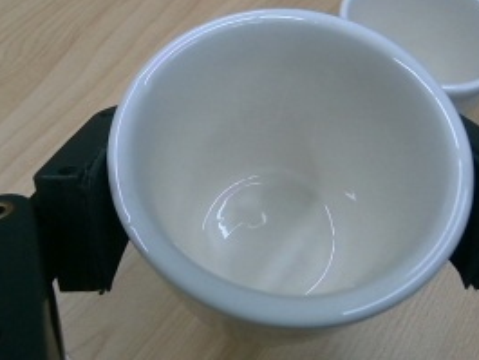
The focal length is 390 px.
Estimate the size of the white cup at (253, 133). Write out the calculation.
Real size ≈ 7.2 cm
Opposite edges: (167, 46), (412, 292)
Size in pixels = √((412 − 167)² + (292 − 46)²) = 347 px
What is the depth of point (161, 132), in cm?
9.6
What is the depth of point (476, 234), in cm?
8.1
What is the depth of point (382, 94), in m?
0.10
